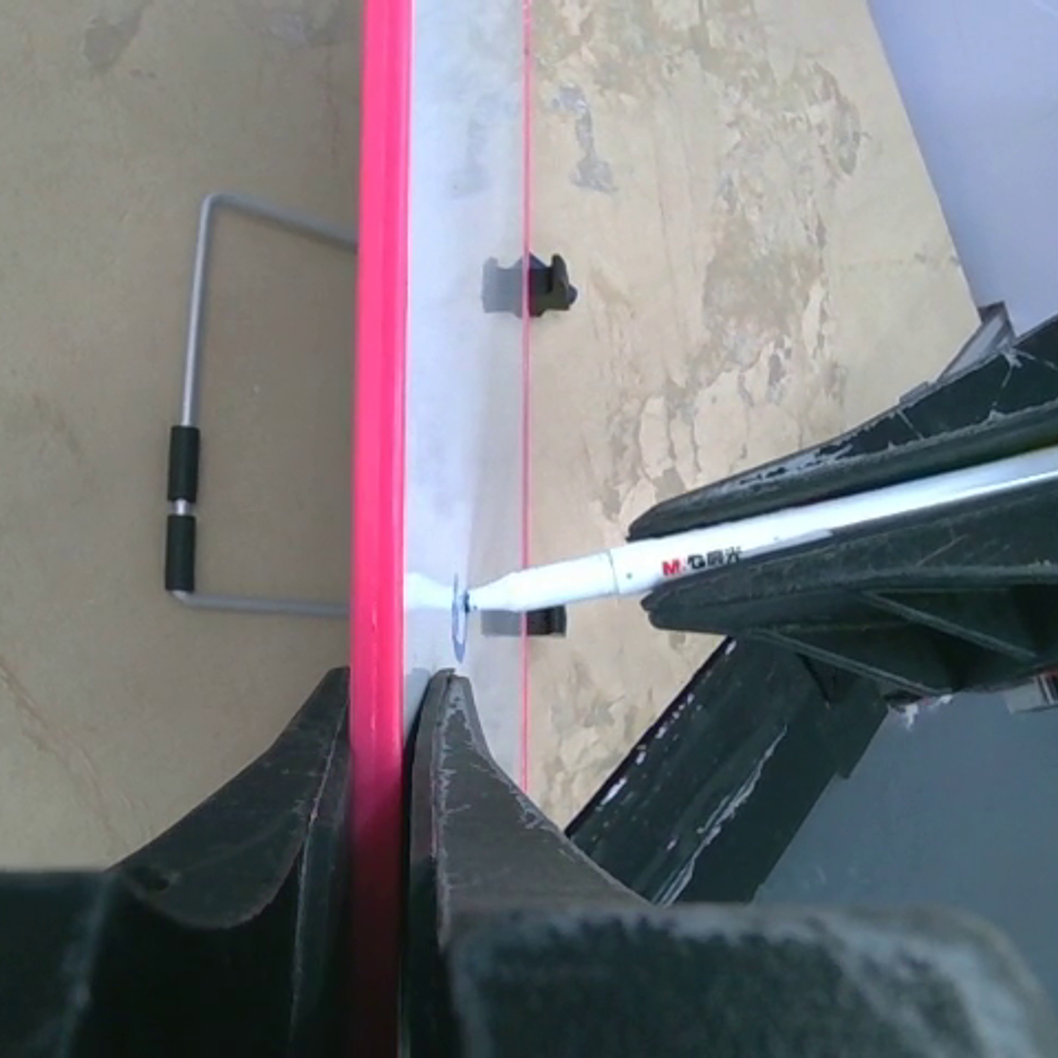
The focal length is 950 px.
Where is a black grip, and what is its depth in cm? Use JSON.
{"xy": [179, 527], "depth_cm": 34.1}
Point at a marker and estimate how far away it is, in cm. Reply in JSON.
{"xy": [633, 567], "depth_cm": 18.5}
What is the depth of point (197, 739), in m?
0.343
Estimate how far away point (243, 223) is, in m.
0.373
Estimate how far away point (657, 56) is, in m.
0.540
